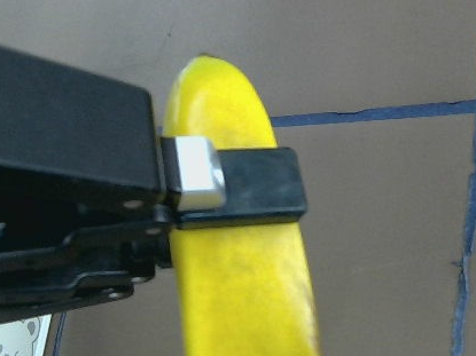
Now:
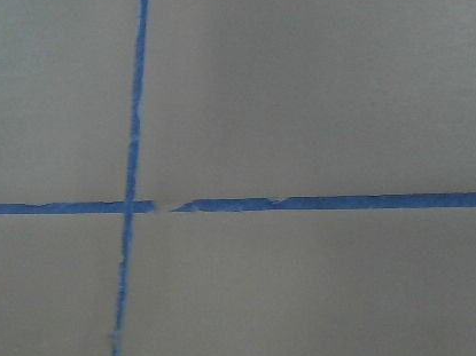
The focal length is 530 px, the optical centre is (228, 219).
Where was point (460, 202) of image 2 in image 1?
out of view
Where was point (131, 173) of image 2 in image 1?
out of view
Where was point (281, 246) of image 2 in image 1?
out of view
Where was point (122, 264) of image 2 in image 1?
[471, 176]
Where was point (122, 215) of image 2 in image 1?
[473, 116]
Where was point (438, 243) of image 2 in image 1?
out of view
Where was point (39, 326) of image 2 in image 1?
[350, 249]
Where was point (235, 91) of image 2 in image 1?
out of view
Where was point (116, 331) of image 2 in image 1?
[462, 257]
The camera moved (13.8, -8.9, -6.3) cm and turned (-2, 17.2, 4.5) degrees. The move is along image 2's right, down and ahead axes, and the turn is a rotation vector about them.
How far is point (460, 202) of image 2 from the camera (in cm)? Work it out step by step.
Same point in image 1: out of view, so can't triangulate
Depth by eye: about 36.6 cm
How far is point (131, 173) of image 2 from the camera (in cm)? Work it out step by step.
Same point in image 1: out of view, so can't triangulate
Depth by eye: about 46.0 cm
